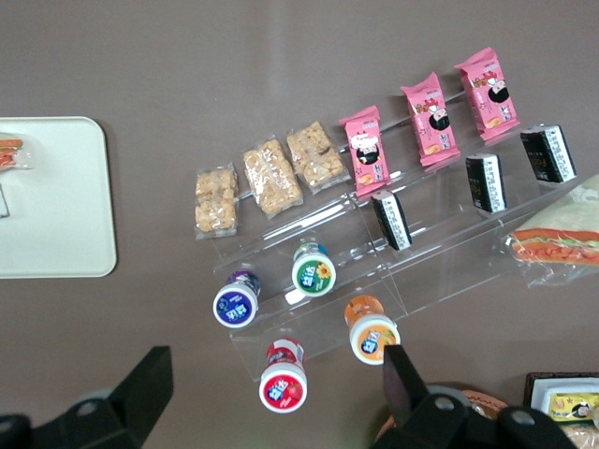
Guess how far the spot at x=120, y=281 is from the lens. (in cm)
62.0 cm.
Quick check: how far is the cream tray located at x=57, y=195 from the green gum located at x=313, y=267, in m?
0.457 m.
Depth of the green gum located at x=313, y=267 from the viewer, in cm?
45.0 cm.
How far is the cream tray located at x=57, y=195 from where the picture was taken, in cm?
59.5 cm.
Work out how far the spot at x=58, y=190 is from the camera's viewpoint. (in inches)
23.4 in.
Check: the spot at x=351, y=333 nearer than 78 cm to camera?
Yes.
